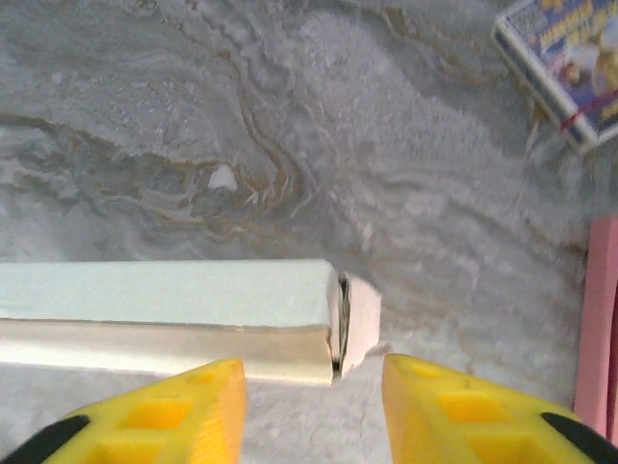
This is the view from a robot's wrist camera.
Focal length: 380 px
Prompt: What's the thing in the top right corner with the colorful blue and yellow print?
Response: A small printed box

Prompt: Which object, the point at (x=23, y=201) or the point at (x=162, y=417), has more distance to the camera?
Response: The point at (x=23, y=201)

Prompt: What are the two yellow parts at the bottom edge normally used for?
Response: Gripping and holding objects

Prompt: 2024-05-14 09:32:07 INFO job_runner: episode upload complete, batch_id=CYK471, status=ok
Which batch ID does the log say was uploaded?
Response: The uploaded batch ID is CYK471.

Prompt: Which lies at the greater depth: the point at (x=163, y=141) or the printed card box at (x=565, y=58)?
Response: The point at (x=163, y=141)

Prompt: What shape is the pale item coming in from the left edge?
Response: It's a long, straight, narrow box shape.

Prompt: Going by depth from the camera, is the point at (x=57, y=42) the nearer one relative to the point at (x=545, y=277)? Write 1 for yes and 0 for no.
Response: 0

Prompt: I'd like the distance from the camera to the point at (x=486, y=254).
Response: Approximately 212 millimetres

